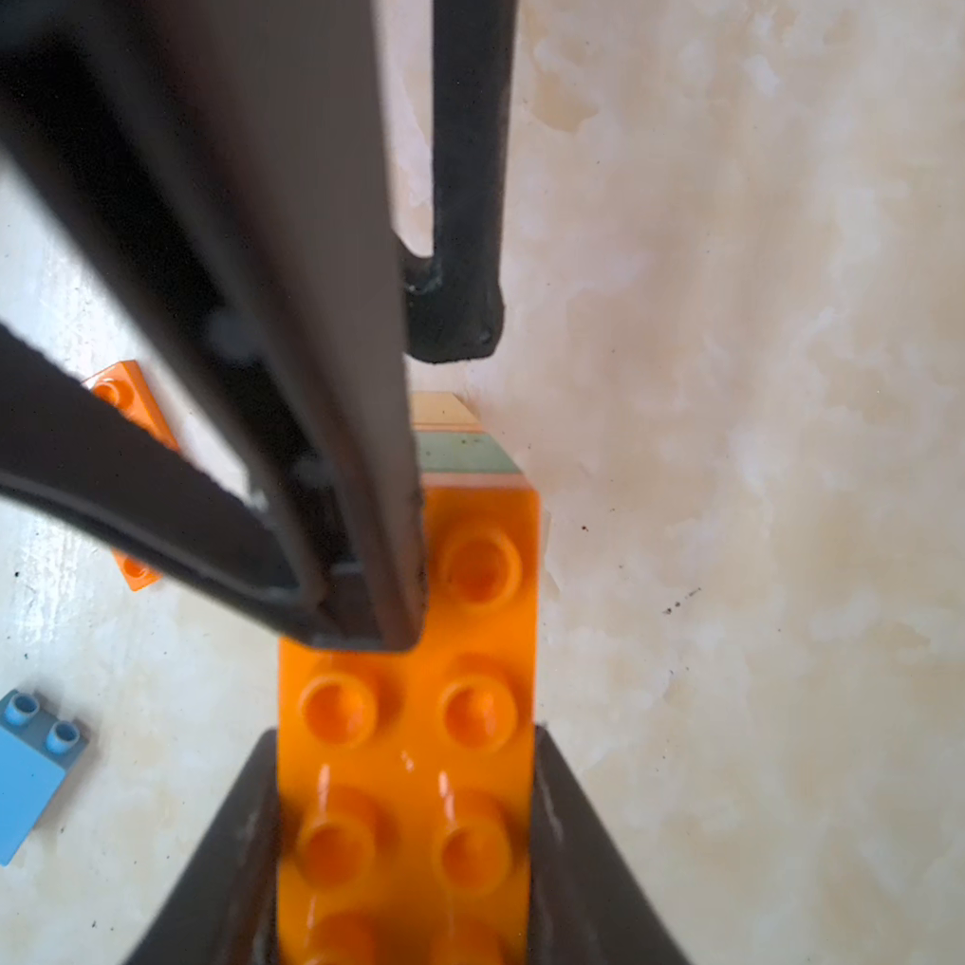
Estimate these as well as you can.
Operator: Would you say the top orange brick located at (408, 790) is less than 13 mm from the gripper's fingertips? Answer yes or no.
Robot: no
